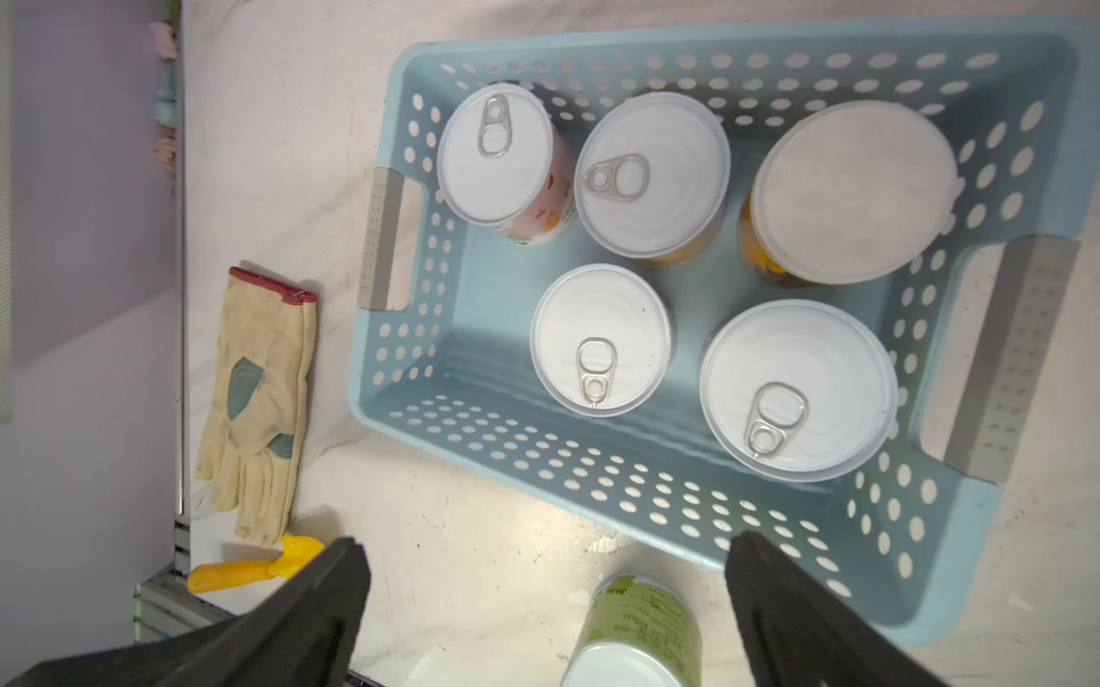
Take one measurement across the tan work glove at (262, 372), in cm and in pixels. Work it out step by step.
Actual span ≈ 25.2 cm
Edges: (236, 533), (278, 281)
Apparent span = √((278 − 236)² + (533 − 281)²) = 255 px
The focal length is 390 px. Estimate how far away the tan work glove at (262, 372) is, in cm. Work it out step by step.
Depth = focal length × actual span ÷ apparent span = 390 × 25.2 ÷ 255 = 38.5 cm
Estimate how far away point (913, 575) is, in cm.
14.7
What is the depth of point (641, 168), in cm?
19.5
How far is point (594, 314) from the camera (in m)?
0.205
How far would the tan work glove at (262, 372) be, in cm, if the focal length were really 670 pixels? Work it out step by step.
Depth = focal length × actual span ÷ apparent span = 670 × 25.2 ÷ 255 = 66.2 cm
